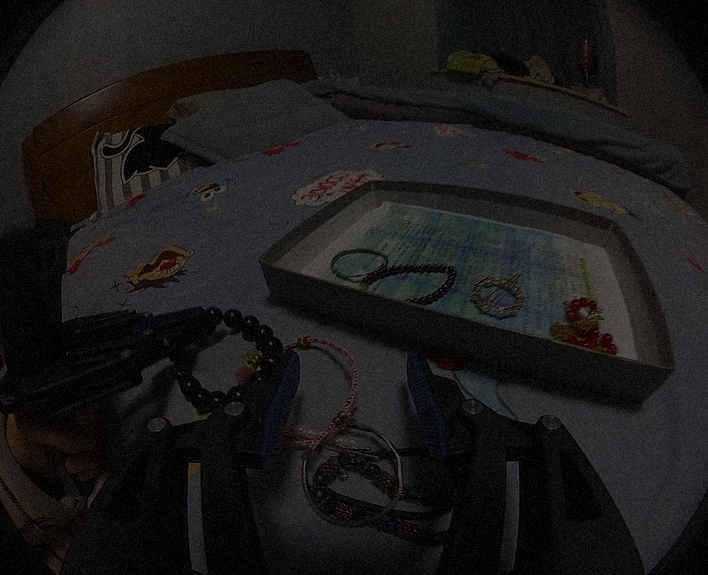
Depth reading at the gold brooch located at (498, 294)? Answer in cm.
17.6 cm
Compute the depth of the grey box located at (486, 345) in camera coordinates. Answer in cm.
12.4 cm
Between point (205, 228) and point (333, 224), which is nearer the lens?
point (333, 224)
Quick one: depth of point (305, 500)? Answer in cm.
9.4 cm
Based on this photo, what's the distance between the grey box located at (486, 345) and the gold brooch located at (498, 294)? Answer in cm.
6.9 cm
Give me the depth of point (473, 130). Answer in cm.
75.1 cm
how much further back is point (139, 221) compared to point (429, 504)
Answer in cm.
36.8 cm
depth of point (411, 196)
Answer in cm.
29.4 cm
